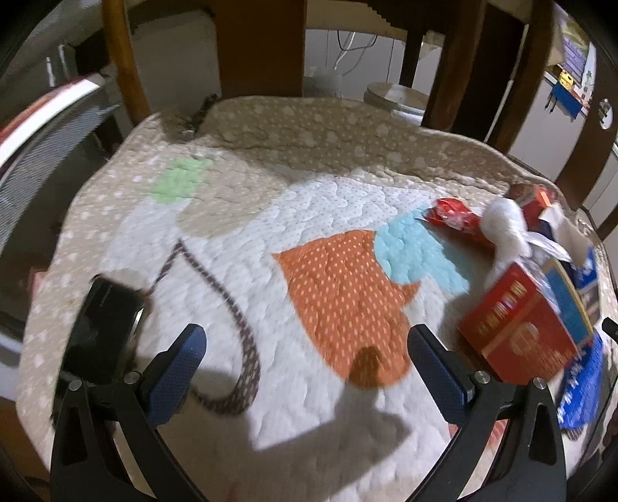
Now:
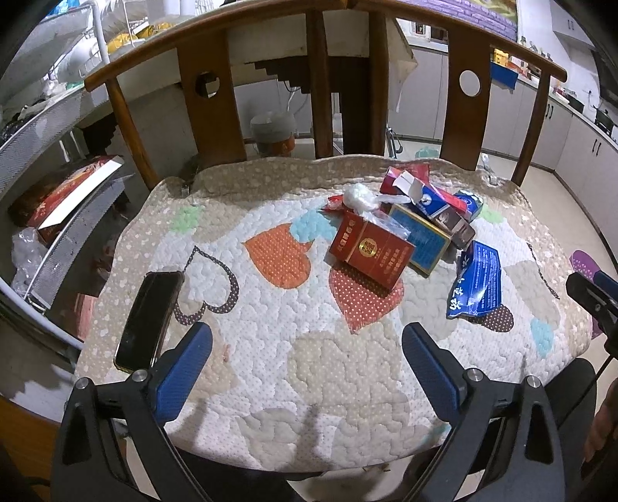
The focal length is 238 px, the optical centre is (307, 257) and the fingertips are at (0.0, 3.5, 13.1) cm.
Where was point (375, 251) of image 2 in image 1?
[530, 348]
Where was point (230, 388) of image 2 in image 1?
out of view
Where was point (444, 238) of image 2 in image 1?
[588, 330]
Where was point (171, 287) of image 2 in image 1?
[128, 319]
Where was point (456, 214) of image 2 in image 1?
[596, 294]
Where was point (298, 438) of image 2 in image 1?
out of view
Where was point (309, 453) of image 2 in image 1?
out of view
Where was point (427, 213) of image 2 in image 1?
[578, 285]
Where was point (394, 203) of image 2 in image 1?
[553, 257]
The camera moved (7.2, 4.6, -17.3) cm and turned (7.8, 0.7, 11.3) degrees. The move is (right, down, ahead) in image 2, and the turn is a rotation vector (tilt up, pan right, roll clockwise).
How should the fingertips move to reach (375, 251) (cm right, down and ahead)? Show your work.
In image 1: (530, 348)
Lens distortion: too large to triangulate
Depth ~ 25.6 cm
Right of the camera ~ 7.5 cm
Down from the camera ~ -0.6 cm
Offset = (right, down, depth) - fingertips = (7.5, -0.6, 25.6) - (0.0, 3.5, 13.1) = (7.5, -4.1, 12.5) cm
If I closed now, would that point be between the fingertips? no
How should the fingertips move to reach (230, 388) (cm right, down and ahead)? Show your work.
In image 1: out of view, so can't triangulate
Depth ~ 20.6 cm
Right of the camera ~ -7.8 cm
Down from the camera ~ 13.4 cm
Offset = (right, down, depth) - fingertips = (-7.8, 13.4, 20.6) - (0.0, 3.5, 13.1) = (-7.8, 9.9, 7.5) cm
If I closed now, would that point be between the fingertips? no
